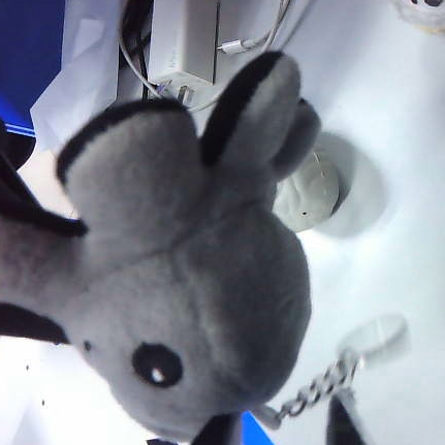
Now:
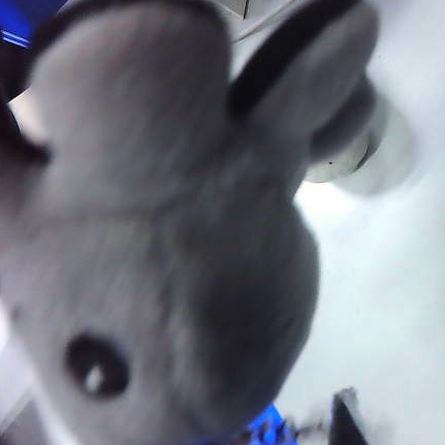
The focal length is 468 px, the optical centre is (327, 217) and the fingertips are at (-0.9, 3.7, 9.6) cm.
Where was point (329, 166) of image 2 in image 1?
[304, 216]
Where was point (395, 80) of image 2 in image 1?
[357, 127]
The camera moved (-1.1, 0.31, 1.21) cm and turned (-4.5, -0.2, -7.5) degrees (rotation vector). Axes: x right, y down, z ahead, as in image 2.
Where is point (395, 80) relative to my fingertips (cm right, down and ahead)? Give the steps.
In image 1: (357, 127)
Lens distortion: small
With the camera's turn undone = (357, 127) rotated by (4.5, 0.2, 7.5) degrees = (373, 93)
Disparity in x = 373 - 395 = -22 px
Pixels from centre = 373 - 327 = 46 px
Depth = (focal length * move right - pixels from centre * move ahead) / disparity = (468 * (-1.1) - 46 * 1.21) / (-22) = (-514.8 - 55.66) / (-22) = -570.46 / (-22) = 25.9 cm
Right of the camera = (x - centre x) * depth / focal length = (395 - 327) * 25.9 / 468 = 3.8 cm
Down from the camera = (y - centre y) * depth / focal length = (80 - 217) * 25.9 / 468 = -7.6 cm
Offset = (right, down, depth) - fingertips = (3.8, -7.6, 25.9) - (-0.9, 3.7, 9.6) = (4.7, -11.3, 16.3) cm
Would the fingertips close on that exact spot? no
